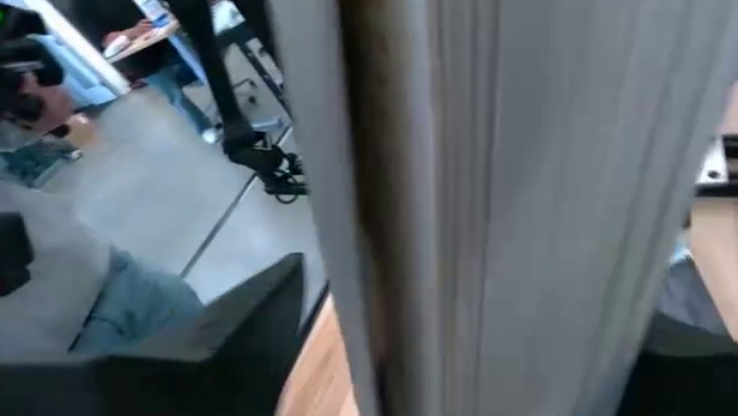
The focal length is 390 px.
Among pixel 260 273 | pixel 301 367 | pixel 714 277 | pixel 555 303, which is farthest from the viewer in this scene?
pixel 301 367

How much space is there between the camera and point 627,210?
51mm

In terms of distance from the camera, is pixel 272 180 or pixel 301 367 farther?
pixel 272 180

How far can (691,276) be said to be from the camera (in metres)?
0.366

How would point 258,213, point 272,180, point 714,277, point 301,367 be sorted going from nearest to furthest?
point 714,277 → point 301,367 → point 272,180 → point 258,213

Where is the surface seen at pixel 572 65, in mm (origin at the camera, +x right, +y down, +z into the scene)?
(23, -16, 44)

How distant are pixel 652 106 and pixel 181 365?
0.206ft

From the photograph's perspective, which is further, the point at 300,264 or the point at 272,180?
the point at 272,180

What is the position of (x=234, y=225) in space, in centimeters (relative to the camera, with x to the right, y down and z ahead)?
(-85.1, 11.3, 244.9)

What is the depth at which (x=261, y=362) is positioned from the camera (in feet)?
0.224

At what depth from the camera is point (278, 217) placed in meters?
2.285

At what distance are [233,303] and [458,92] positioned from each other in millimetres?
56

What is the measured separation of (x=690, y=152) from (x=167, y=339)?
78 millimetres

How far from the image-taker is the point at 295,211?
7.403 feet

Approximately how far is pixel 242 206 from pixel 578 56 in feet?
8.718

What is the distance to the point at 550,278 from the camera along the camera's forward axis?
0.054 metres

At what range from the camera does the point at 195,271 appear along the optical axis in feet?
7.545

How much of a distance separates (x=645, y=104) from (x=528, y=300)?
29mm

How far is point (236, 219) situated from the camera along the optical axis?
2.491 meters

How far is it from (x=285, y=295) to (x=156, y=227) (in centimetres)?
307.0

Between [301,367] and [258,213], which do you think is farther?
[258,213]

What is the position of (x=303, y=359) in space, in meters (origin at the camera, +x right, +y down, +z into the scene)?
(-0.088, 0.203, 0.523)

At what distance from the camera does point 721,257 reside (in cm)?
36.9
